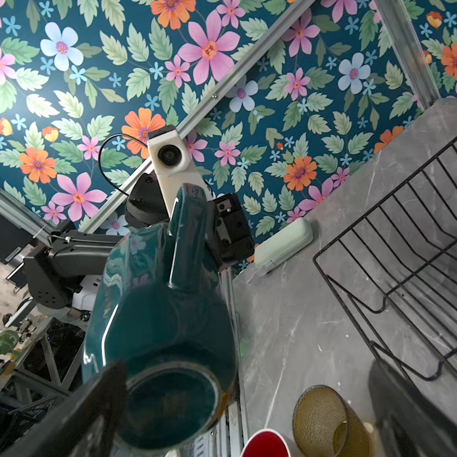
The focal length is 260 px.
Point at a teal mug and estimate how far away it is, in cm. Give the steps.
Position in the image: (161, 325)
Opposite edges: (86, 335), (226, 307)
Size in the image = √((226 - 86)² + (335 - 307)²) = 143 px
Real size ≈ 6.4 cm
Distance = focal length · real size / size in the image = 260 · 6.4 / 143 = 11.6 cm
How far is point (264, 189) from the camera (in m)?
0.790
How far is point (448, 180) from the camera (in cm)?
48.8
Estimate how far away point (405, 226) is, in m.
0.489
